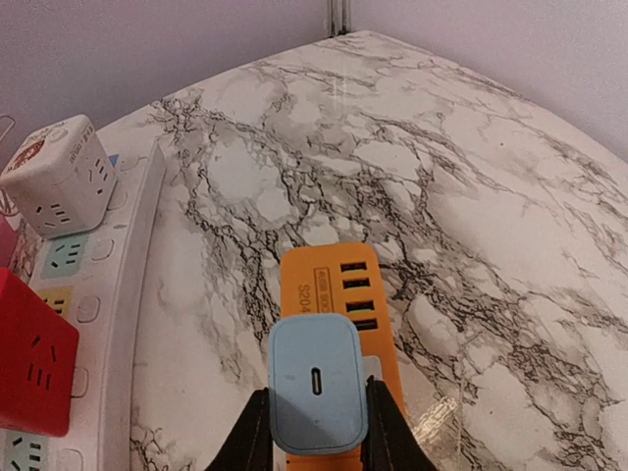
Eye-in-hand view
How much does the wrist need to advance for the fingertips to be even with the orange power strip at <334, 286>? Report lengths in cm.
Approx. 7.0 cm
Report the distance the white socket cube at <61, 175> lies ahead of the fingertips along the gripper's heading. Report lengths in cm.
Approx. 9.3 cm
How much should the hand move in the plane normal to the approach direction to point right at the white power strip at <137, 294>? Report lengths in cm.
Left: 10.2 cm, then down: 2.7 cm
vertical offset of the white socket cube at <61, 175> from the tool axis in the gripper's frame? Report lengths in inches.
Up: 1.9 in
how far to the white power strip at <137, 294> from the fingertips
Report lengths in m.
Approx. 0.138 m
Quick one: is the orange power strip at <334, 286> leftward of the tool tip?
No
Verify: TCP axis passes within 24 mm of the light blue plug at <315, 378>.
Yes
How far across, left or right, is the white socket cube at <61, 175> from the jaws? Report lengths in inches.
Left: 5.5 in
